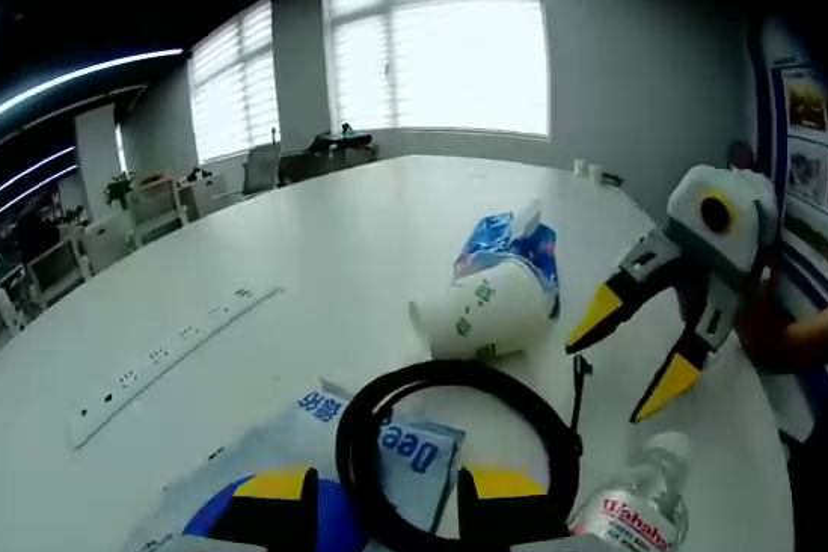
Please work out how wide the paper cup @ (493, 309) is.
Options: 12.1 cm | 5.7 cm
5.7 cm
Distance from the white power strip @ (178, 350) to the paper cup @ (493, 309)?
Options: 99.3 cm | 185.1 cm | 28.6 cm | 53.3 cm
28.6 cm
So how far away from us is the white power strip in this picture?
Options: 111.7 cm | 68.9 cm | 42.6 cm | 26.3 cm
26.3 cm
